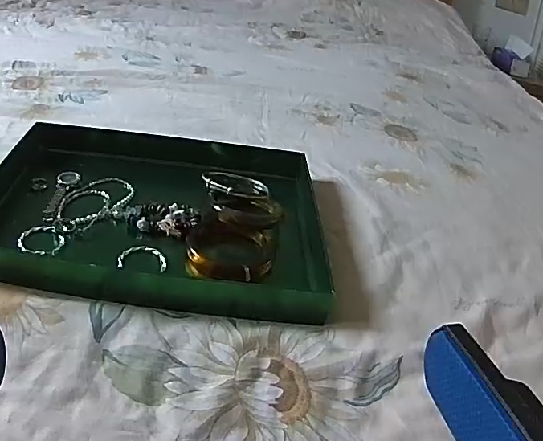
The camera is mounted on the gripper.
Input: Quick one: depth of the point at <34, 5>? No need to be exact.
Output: The scene depth at the point at <34, 5> is 119 centimeters.
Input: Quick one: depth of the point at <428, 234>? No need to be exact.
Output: The scene depth at the point at <428, 234> is 49 centimeters.
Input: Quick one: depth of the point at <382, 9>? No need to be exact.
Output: The scene depth at the point at <382, 9> is 147 centimeters.
